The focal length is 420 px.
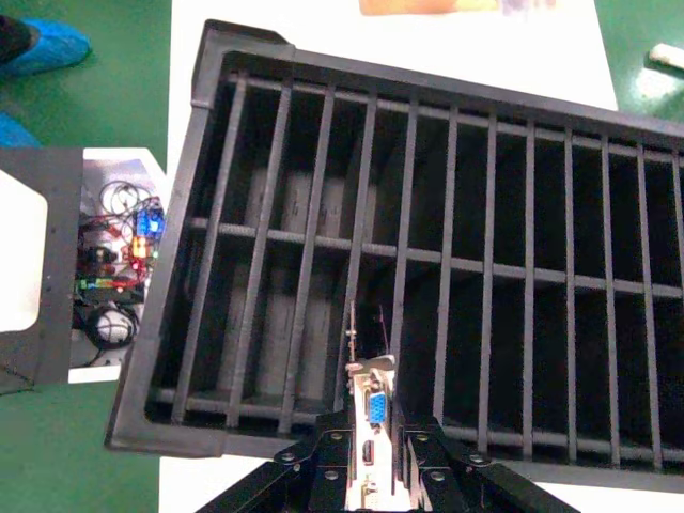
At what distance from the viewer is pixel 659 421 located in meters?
0.388

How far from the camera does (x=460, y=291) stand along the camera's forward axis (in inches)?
16.26

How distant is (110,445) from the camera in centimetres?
27.3

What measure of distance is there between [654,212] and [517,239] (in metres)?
0.155

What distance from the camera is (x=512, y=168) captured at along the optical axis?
0.428m

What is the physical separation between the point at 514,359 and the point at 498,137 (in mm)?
215

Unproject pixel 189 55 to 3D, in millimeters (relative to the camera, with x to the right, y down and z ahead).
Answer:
(-188, -248, 505)

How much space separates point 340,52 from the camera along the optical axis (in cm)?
53.4

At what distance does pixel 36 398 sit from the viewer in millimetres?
1078

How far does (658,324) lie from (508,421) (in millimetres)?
184

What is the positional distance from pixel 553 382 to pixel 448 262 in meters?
0.149

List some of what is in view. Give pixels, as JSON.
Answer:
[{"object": "small bracketed graphics card", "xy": [371, 410]}]

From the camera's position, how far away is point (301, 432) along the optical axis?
1.076ft

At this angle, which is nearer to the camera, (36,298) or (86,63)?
(36,298)

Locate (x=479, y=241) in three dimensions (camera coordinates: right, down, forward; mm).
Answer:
(127, -17, 394)

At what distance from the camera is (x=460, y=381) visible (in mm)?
394

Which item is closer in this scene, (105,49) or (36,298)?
(36,298)

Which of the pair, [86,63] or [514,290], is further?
[86,63]
